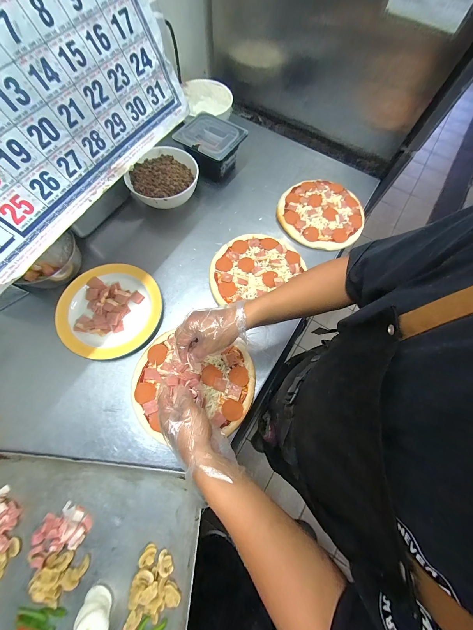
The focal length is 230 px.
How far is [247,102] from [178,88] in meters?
0.64

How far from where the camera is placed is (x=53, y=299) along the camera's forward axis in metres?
0.64

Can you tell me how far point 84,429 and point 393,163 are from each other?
3.993ft

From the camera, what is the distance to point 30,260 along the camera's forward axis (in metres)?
0.32

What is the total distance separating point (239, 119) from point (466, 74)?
68.1 centimetres

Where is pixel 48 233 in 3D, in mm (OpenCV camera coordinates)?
(-274, -118, 334)

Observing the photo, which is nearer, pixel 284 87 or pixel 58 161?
pixel 58 161

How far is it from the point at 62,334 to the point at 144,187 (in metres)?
0.44

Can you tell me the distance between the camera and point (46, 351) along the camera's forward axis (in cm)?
57.8

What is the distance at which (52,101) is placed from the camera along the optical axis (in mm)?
304

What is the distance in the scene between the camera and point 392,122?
858 mm

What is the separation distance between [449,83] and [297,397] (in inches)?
39.02

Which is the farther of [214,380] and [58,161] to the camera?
[214,380]

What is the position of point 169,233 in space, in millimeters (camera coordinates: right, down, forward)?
(-220, -269, 754)

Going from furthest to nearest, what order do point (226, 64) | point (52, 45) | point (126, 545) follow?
point (226, 64)
point (126, 545)
point (52, 45)

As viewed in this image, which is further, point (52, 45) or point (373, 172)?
point (373, 172)

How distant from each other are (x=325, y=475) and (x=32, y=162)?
1.787 feet

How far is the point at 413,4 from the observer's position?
0.53 meters

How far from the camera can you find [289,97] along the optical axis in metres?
0.83

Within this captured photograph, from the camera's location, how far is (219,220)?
2.240ft

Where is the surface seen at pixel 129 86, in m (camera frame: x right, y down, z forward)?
(-0.171, -0.367, 0.367)

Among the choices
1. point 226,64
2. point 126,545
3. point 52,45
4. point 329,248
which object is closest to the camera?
point 52,45

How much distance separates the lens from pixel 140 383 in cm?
50.3
